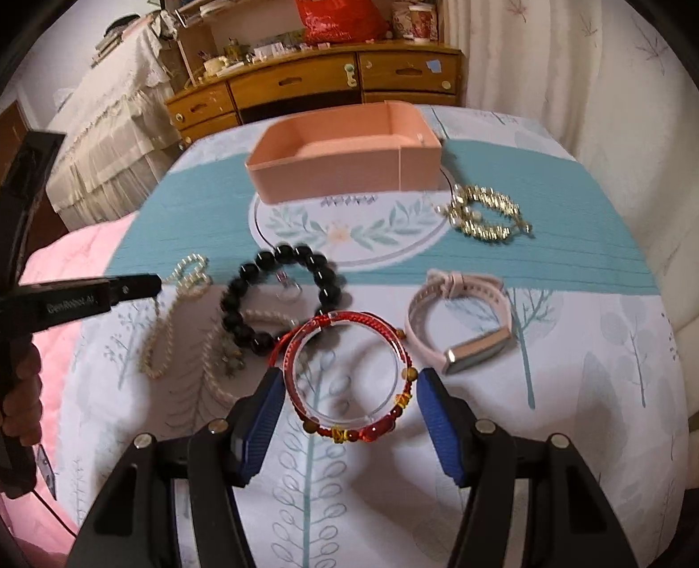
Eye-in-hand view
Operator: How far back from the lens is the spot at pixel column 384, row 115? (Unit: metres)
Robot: Estimated at 0.29 metres.
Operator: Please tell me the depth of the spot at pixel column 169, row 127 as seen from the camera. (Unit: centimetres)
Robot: The spot at pixel column 169, row 127 sits about 94 centimetres away.
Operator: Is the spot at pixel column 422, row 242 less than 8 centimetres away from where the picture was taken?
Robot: no
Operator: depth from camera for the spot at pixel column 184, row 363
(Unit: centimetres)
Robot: The depth is 17 centimetres.
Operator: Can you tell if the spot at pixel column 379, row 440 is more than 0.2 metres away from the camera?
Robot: no
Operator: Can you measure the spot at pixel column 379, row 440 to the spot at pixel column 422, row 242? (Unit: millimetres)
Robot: Around 144 millimetres, point to point.
